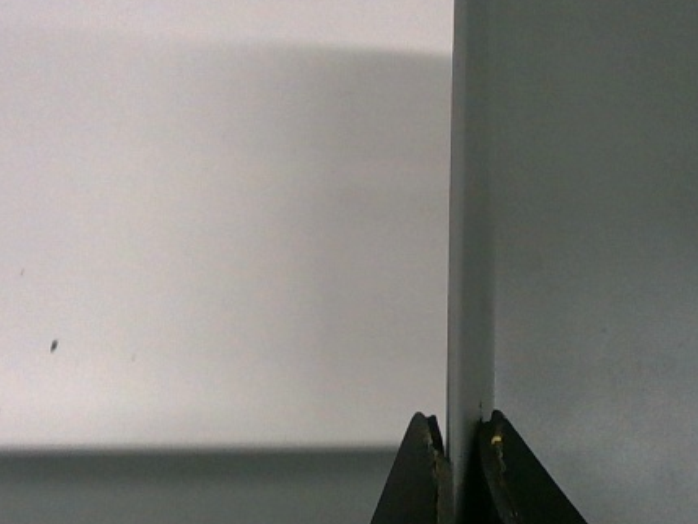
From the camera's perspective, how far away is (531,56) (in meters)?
0.131

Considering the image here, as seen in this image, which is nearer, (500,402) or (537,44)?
(500,402)

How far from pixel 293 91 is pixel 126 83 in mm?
71

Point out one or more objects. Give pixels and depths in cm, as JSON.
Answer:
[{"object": "checkout", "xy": [150, 210], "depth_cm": 26.4}]

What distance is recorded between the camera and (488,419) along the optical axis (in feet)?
0.299

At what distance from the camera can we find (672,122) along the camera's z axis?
0.121 meters

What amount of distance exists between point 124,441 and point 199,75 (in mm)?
157

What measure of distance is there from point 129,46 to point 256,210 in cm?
10.0

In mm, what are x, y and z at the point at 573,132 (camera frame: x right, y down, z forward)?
(42, -24, 122)

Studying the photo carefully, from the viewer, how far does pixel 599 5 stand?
0.128 metres

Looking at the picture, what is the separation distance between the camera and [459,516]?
8.6 centimetres

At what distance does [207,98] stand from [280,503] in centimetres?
16.9

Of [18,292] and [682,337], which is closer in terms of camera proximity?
[682,337]

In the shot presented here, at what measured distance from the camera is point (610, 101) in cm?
12.2

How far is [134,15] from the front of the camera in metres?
0.305

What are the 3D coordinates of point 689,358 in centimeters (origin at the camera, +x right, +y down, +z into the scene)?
(5.7, 1.6, 10.7)

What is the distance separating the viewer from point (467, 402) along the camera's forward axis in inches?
3.44

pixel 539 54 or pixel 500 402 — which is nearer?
pixel 500 402
